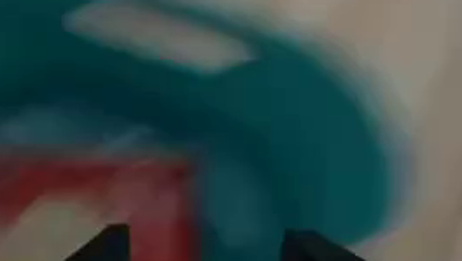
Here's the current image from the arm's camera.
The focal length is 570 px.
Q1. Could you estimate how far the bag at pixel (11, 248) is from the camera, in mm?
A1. The camera is 217 mm from the bag at pixel (11, 248).

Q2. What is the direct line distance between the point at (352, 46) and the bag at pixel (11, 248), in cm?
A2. approx 19.1 cm

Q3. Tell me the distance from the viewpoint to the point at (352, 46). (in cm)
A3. Somewhere near 29.7 cm.

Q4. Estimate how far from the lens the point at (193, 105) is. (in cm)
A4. Roughly 24.7 cm from the viewpoint.

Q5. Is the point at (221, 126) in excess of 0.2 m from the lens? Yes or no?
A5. yes

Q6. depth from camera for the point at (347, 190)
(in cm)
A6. Roughly 20.6 cm from the viewpoint.

